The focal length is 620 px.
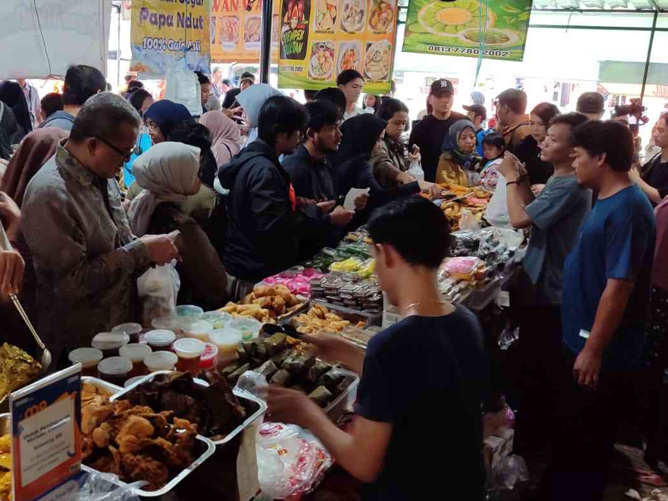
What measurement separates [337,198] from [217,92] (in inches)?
335

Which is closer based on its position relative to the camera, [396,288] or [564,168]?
[396,288]

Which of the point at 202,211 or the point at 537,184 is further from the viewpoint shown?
the point at 537,184

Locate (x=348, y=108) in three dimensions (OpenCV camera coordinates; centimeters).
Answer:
(16, -164, 712)

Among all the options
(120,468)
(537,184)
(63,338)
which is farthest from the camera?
(537,184)

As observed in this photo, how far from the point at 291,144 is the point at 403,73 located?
18196 mm

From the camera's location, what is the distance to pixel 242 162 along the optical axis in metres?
3.96

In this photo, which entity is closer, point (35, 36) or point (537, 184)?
point (35, 36)

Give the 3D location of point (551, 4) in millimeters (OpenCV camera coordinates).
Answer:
(5473, -6236, 15992)

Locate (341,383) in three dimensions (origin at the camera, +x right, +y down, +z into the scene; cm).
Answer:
(3, 56, 271)

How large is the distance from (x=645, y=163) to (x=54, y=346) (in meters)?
7.10

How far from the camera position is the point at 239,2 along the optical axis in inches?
374

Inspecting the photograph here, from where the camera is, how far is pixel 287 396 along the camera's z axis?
5.89 ft

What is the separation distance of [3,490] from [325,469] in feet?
3.76

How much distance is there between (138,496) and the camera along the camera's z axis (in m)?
1.59

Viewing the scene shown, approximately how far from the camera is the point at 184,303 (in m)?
3.80

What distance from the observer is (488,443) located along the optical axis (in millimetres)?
3744

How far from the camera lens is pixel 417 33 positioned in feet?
34.6

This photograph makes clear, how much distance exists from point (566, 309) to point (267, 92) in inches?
143

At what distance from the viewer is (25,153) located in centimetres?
346

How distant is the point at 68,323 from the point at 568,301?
2.61 meters

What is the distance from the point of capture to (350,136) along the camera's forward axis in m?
5.56

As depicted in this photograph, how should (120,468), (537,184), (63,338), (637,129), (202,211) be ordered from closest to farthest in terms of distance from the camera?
(120,468), (63,338), (202,211), (537,184), (637,129)
